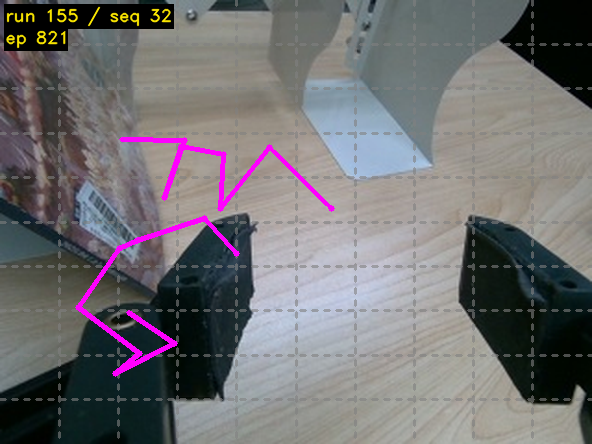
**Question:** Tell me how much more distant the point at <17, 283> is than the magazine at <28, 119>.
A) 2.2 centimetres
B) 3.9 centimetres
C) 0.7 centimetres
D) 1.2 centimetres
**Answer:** B

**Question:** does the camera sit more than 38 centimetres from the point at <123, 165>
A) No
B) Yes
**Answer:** A

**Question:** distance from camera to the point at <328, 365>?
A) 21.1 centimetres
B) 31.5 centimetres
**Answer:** A

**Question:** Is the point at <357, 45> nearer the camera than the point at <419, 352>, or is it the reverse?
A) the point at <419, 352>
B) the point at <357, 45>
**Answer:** A

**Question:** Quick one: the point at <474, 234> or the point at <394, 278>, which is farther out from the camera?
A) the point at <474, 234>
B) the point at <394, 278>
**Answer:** B

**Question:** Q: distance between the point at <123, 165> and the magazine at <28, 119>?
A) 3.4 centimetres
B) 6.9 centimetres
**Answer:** B

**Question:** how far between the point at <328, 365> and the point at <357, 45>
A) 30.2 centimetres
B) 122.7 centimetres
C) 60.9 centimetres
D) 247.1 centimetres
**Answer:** A

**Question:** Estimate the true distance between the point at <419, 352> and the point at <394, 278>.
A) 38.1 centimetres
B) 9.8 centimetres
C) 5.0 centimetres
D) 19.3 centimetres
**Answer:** C

